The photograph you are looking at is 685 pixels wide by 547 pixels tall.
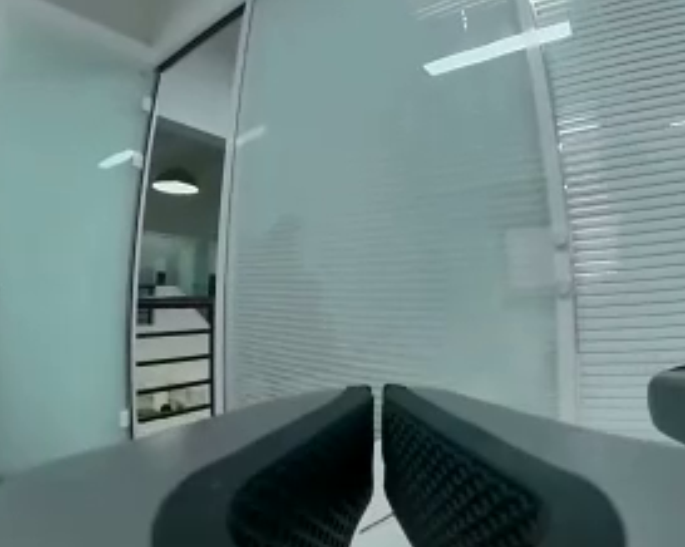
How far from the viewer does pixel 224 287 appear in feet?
4.478

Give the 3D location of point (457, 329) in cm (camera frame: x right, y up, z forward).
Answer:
(25.9, -13.3, 84.5)

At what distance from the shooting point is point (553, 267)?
707mm

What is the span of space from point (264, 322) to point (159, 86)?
1655mm

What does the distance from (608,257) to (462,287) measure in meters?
0.316

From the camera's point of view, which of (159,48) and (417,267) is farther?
(159,48)

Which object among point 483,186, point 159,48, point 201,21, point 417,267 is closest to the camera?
point 483,186

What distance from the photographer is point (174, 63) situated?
186.8 cm

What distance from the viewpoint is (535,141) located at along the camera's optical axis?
0.714m

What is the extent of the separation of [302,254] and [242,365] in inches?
18.56

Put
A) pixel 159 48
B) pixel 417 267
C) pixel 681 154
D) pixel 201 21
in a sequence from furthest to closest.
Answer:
pixel 159 48, pixel 201 21, pixel 417 267, pixel 681 154

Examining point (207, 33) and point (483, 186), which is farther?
point (207, 33)

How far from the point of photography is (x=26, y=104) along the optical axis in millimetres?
1438

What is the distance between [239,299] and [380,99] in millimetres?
816

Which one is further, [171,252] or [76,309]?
[171,252]

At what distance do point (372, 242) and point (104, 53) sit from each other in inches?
75.64

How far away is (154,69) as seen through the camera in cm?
191.8

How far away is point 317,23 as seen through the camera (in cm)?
111.1

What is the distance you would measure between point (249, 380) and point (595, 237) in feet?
3.638

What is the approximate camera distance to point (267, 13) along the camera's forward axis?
1.287 metres

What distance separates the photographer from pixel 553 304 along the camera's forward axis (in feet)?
2.343

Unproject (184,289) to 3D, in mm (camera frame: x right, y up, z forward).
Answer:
(-915, -113, 2155)

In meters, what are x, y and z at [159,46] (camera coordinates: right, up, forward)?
(-1.128, 1.306, 1.886)
